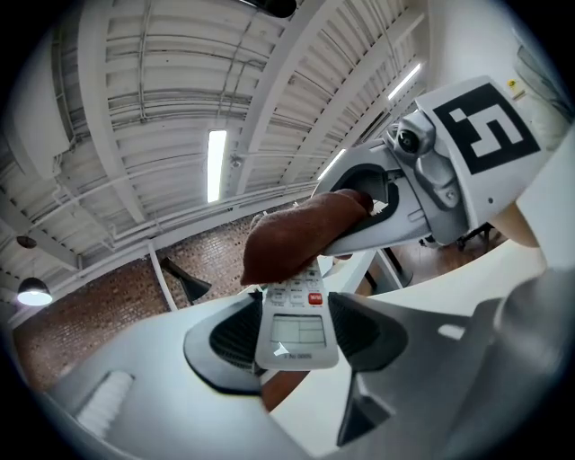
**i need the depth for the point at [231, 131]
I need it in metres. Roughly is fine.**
1.71

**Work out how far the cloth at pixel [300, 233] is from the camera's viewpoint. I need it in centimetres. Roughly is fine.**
9

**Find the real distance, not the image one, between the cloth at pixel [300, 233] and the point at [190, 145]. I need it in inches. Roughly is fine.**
89

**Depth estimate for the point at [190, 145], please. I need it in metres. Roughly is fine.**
1.46

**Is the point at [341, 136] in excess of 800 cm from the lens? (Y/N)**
N.

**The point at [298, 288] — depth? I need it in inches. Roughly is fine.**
4

